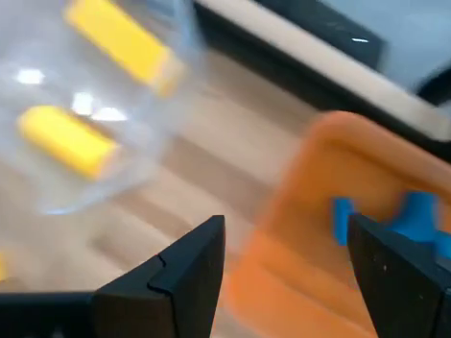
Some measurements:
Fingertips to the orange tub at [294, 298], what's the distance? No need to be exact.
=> about 15 cm
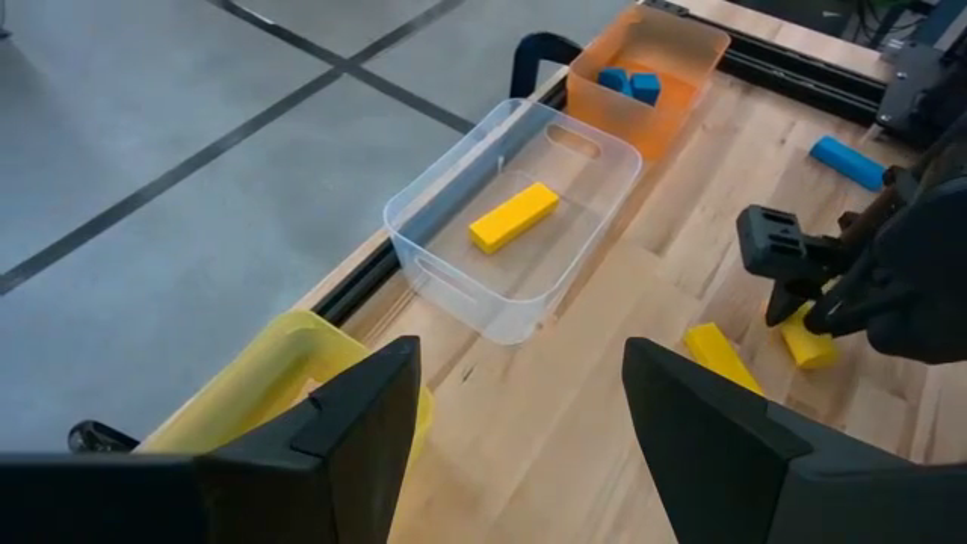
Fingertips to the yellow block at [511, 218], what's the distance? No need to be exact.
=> about 35 cm
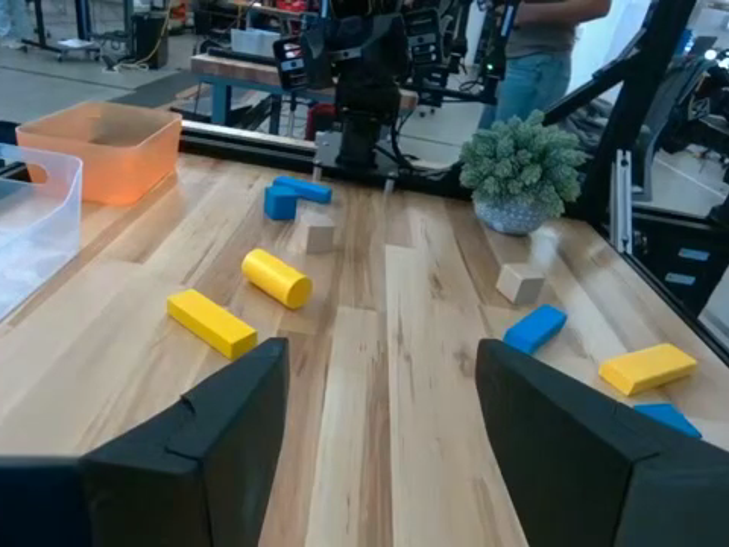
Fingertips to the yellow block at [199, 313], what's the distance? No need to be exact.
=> about 28 cm
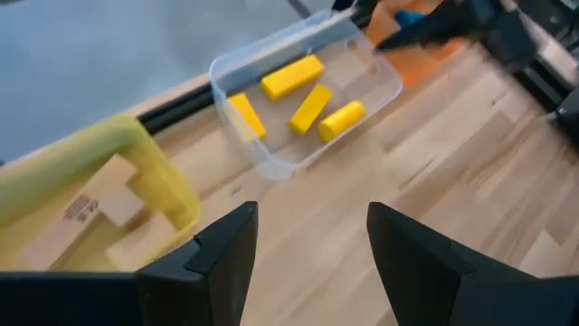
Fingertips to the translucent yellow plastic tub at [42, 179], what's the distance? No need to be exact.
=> about 29 cm
